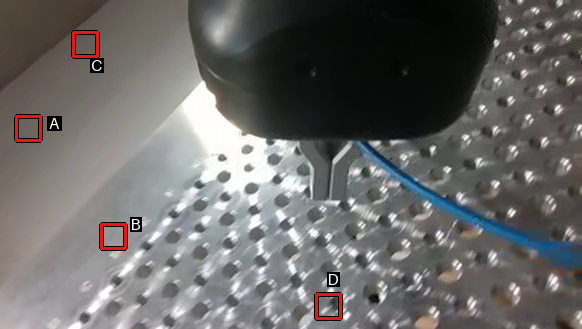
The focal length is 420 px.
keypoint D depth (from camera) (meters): 0.16
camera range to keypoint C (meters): 2.02
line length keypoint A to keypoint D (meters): 1.89
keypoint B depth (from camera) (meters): 0.22
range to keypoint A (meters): 1.69
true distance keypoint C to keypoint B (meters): 2.14
